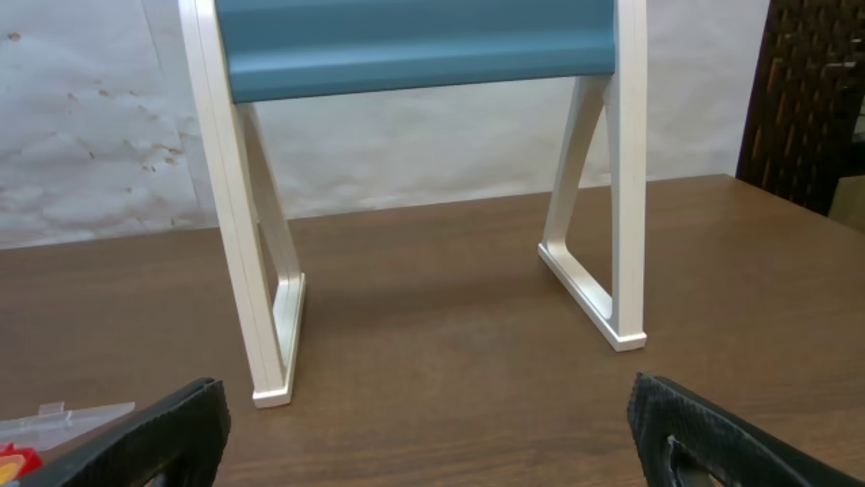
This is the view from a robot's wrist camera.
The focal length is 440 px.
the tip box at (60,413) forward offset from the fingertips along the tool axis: 153 mm
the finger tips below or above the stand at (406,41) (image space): below
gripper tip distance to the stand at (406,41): 259 mm
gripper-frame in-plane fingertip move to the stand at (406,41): 21 mm left, 58 mm up
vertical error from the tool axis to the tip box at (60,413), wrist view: 186 mm down
